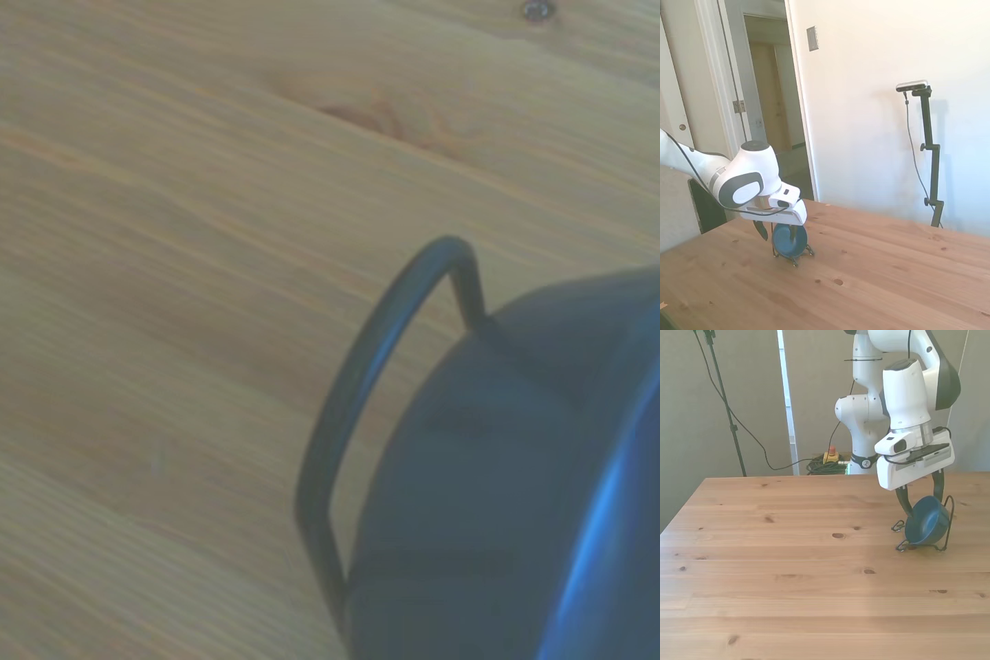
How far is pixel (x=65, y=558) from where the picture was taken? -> Roughly 241 mm from the viewpoint.
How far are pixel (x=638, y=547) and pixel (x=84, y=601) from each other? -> It's about 148 mm.
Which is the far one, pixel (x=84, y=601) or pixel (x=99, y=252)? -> It would be pixel (x=99, y=252).
